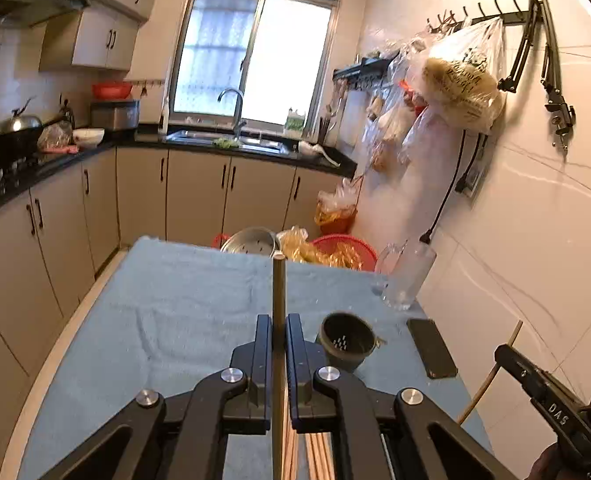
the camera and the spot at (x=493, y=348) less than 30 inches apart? yes
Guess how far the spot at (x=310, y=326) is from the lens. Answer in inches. 18.6 inches
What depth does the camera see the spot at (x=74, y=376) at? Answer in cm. 23.9 centimetres
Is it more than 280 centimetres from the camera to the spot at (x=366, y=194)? no
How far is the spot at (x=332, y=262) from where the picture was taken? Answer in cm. 107.1 centimetres
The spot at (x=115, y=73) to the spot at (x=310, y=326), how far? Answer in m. 2.243 metres
